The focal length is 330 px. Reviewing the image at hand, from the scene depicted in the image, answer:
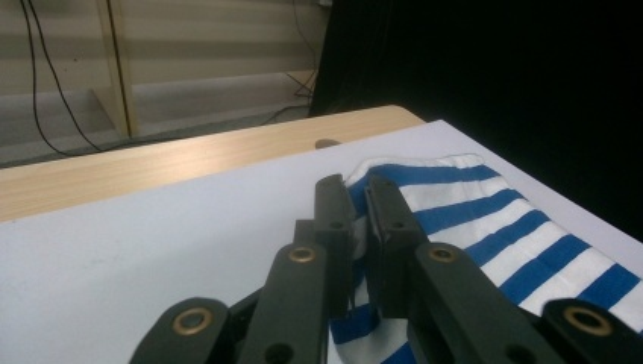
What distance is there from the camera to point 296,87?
216.0 cm

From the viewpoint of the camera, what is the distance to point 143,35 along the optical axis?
1199 millimetres

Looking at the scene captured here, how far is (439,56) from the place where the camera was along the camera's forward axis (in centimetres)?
116.7

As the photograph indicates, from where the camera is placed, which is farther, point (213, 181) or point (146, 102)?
point (146, 102)

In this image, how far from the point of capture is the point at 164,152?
1.298 feet

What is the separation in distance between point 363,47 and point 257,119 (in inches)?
27.08

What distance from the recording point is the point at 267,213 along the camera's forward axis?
1.074 feet

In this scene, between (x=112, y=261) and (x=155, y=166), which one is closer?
(x=112, y=261)

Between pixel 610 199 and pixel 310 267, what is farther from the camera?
pixel 610 199

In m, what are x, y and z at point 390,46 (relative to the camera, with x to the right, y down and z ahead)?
(0.282, -0.560, 1.355)

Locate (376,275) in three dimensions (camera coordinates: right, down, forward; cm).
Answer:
(1.4, 2.4, 8.3)

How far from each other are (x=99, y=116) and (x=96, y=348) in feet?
5.00

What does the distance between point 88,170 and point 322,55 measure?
45.05 inches

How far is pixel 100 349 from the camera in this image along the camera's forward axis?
204 millimetres

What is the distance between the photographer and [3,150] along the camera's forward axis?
3.801ft

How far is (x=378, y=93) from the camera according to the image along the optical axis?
4.833ft

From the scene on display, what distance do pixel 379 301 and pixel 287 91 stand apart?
209.7 cm
